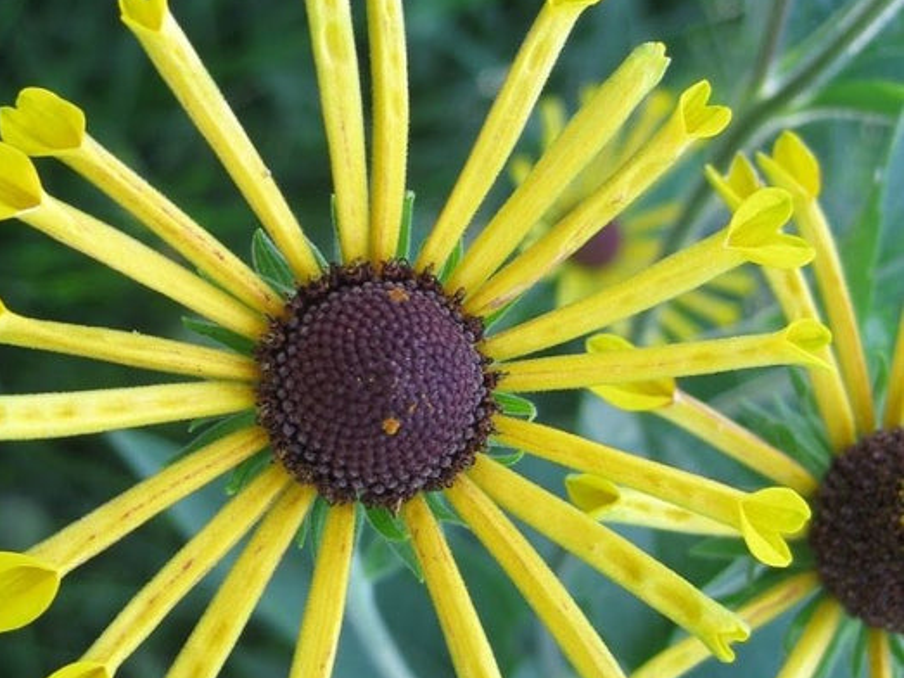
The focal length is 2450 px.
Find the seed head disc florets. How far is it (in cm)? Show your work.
Location: (375, 384)
Opposite edges: (350, 265), (396, 509)
Size in the image = √((396 - 350)² + (509 - 265)²) = 248 px
True size ≈ 1.6 cm
Depth = focal length · true size / size in the image = 2450 · 1.6 / 248 = 15.8 cm
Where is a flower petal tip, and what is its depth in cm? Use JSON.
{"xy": [4, 588], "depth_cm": 14.3}
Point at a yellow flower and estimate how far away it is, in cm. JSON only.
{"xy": [355, 383], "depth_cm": 15.5}
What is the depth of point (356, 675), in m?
0.22
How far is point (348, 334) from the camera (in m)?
0.15
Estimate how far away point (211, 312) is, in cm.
15.5
